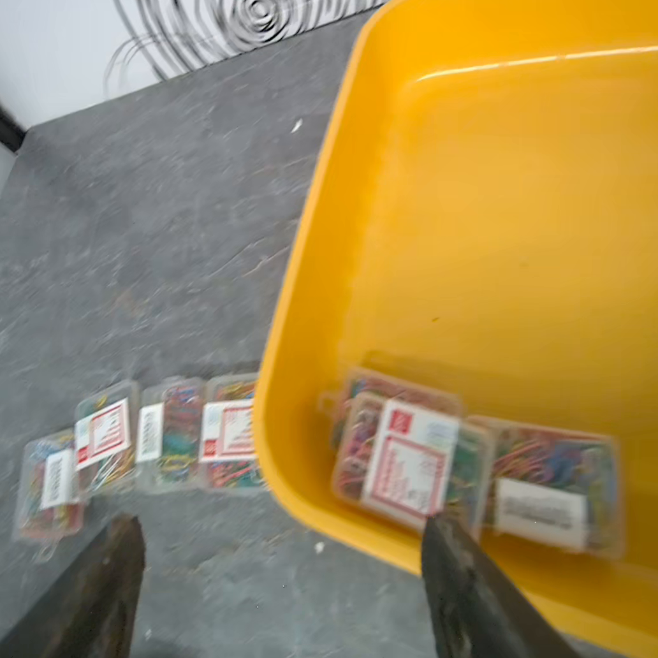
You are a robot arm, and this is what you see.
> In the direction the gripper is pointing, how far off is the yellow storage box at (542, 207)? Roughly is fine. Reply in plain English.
It's 21cm.
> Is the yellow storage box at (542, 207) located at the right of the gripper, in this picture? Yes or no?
Yes
